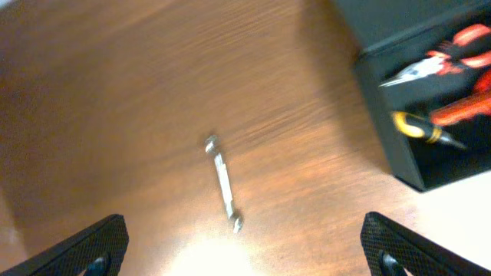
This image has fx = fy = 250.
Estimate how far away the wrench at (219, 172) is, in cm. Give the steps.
Actual size ~ 16.9 cm
Edges: (209, 137), (238, 231)
Size in the image = sqrt((238 - 209)**2 + (231 - 137)**2) = 98 px
Distance = focal length * actual size / size in the image = 250 * 16.9 / 98 = 43.1 cm
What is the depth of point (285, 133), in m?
0.40
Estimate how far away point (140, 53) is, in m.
0.43
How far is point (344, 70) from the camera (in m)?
0.38
